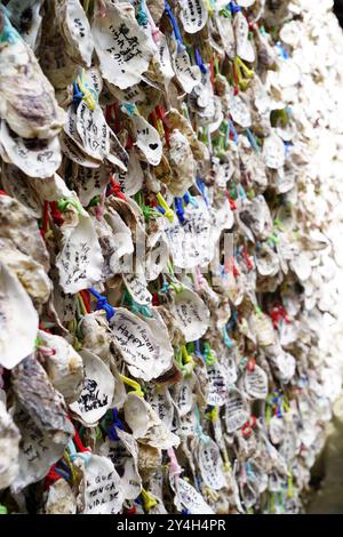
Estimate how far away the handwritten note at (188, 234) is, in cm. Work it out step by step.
Edge pixels: (193, 196), (193, 268)
Real size ≈ 10.4 cm
Size in pixels = 268 − 196 = 72 px
Focal length ≈ 750 px
Depth = focal length × real size ÷ size in pixels = 750 × 10.4 ÷ 72 = 108.3 cm
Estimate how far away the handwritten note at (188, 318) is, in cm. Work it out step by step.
Edge pixels: (177, 291), (203, 336)
Real size ≈ 7.3 cm
Size in pixels = √((203 − 177)² + (336 − 291)²) = 52 px
Depth = focal length × real size ÷ size in pixels = 750 × 7.3 ÷ 52 = 105.3 cm
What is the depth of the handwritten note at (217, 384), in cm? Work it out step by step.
Edge pixels: (216, 361), (215, 406)
Real size ≈ 7.3 cm
Size in pixels = √((216 − 215)² + (406 − 361)²) = 45 px
Depth = focal length × real size ÷ size in pixels = 750 × 7.3 ÷ 45 = 121.7 cm
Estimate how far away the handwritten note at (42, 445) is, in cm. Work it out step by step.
Edge pixels: (20, 407), (16, 492)
Real size ≈ 6.9 cm
Size in pixels = √((20 − 16)² + (492 − 407)²) = 85 px
Depth = focal length × real size ÷ size in pixels = 750 × 6.9 ÷ 85 = 60.9 cm
